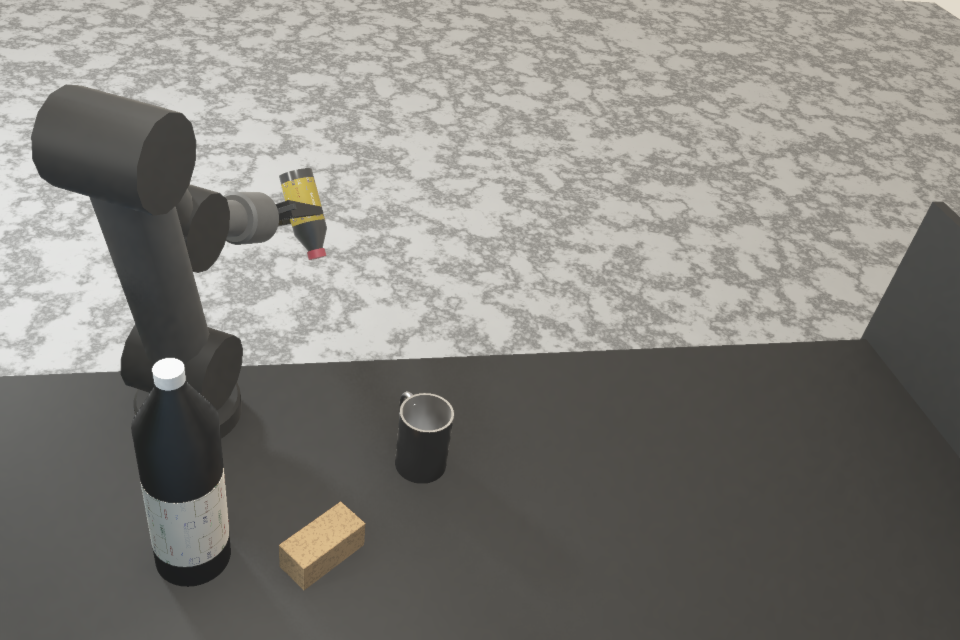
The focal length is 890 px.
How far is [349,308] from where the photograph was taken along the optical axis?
9.200ft

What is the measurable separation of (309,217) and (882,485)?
0.973m

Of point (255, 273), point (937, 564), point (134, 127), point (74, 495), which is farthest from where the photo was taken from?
point (255, 273)

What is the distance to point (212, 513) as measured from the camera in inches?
38.92

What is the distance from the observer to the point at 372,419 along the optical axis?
1.289 meters

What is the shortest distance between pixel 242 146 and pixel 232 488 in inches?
100.90

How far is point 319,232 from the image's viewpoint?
1.449 m

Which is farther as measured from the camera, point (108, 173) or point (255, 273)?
point (255, 273)

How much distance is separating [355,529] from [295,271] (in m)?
1.932

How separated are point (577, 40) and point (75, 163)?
4.218 m

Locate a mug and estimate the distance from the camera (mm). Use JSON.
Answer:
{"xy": [423, 446], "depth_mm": 1161}

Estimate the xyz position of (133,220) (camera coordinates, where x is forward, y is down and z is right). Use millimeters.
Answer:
(938, -105, -366)

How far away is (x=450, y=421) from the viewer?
1.164 meters

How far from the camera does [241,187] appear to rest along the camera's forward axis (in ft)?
10.692

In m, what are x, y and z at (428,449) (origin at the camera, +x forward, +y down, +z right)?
(1.166, 0.170, -0.068)

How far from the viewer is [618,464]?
4.203ft

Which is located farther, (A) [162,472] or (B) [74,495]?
(B) [74,495]

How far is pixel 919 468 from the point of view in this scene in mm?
1352
